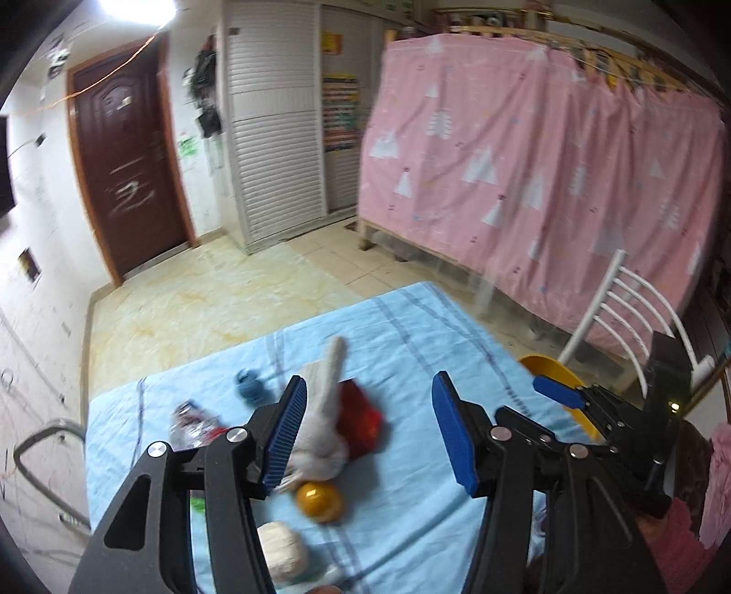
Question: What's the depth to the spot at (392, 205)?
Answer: 1631 millimetres

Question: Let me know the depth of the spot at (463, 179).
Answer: 1283 millimetres

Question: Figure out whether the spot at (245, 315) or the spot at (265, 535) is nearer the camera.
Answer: the spot at (265, 535)

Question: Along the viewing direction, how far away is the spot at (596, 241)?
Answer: 929 millimetres

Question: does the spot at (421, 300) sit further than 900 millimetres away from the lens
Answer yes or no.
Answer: no

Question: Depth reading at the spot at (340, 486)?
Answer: 220 millimetres

